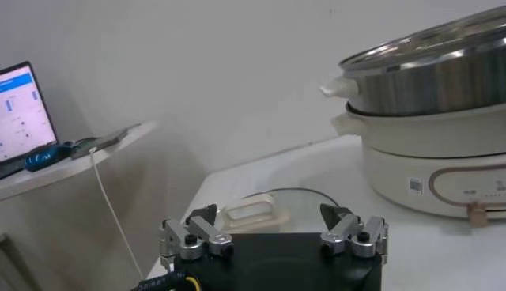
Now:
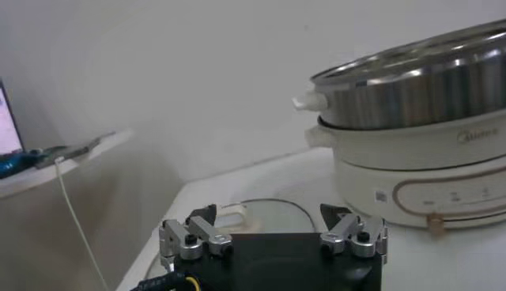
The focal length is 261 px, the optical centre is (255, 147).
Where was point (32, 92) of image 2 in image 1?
[64, 87]
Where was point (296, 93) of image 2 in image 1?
[324, 80]
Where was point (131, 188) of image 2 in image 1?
[158, 177]
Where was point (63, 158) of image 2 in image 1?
[96, 149]
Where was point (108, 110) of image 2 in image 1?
[134, 102]
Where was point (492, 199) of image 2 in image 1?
out of view
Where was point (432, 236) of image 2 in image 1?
[472, 227]
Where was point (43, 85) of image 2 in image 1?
[74, 79]
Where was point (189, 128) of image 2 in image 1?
[212, 118]
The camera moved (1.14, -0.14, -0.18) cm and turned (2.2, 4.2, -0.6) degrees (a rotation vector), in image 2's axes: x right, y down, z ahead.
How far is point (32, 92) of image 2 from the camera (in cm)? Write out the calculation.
Match in image 1: (64, 87)
Lens distortion: small
Without the rotation = (64, 87) rotated by (-2.2, -4.2, 0.6) degrees = (35, 92)
Parallax in x = 35 - 32 = 3 px, too small to triangulate
Depth by eye ≈ 72.8 cm
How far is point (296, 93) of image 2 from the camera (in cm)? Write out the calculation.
Match in image 1: (324, 80)
Lens distortion: small
Without the rotation = (324, 80) rotated by (-2.2, -4.2, 0.6) degrees = (304, 92)
Parallax in x = 304 - 296 = 8 px, too small to triangulate
Depth by eye ≈ 71.8 cm
